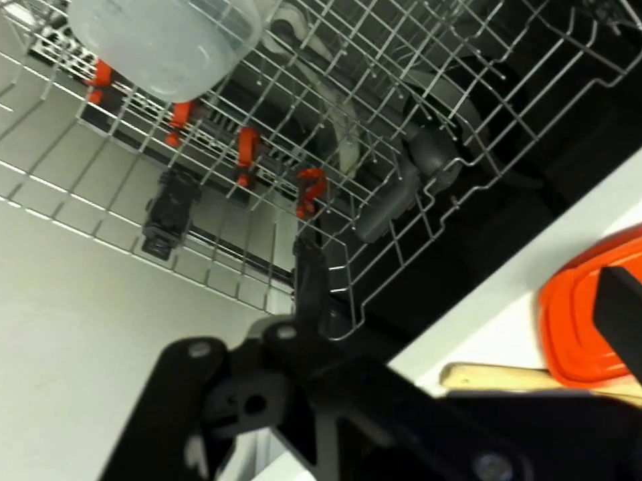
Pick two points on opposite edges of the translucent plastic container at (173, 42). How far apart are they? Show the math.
True size ≈ 15.2 cm
Edges: (91, 51), (250, 51)
Apparent size = 250 - 91 = 159 px
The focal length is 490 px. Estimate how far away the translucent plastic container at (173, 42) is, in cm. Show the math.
Distance from the camera = focal length · true size / apparent size = 490 · 15.2 / 159 = 46.8 cm
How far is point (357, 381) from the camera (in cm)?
9.0
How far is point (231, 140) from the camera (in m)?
0.644
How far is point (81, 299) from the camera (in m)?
0.543
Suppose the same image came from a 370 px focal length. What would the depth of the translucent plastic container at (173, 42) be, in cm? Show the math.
Distance from the camera = focal length · true size / apparent size = 370 · 15.2 / 159 = 35.4 cm
